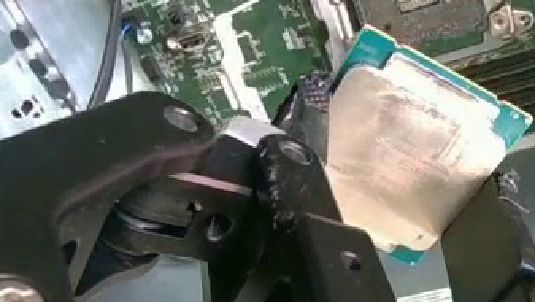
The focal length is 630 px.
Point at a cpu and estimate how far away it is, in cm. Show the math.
Location: (408, 137)
Endpoints: (327, 107), (474, 192)
Apparent span = √((474 − 327)² + (192 − 107)²) = 170 px
Real span ≈ 4.1 cm
Distance = focal length × real span ÷ apparent span = 630 × 4.1 ÷ 170 = 15.2 cm
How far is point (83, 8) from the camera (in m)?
0.320
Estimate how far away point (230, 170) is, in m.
0.110
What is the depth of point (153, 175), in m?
0.095
